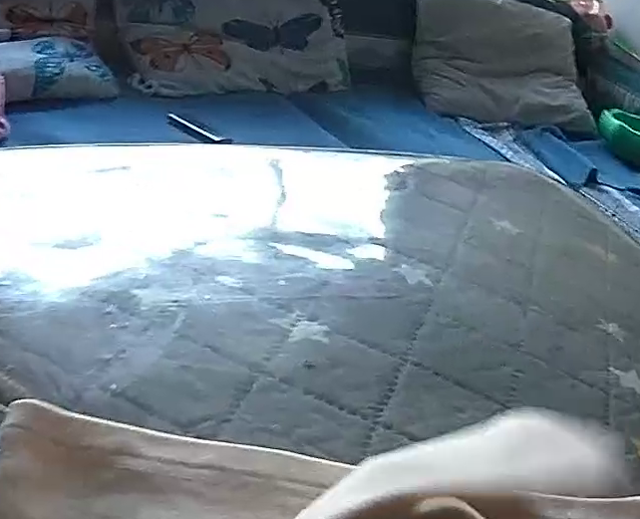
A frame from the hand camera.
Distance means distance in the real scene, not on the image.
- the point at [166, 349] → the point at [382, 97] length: 68.8 inches.
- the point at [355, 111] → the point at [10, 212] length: 58.6 inches.
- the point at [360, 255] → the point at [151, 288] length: 5.4 inches.
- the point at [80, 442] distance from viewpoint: 10.1 inches.
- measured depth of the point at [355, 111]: 72.1 inches.
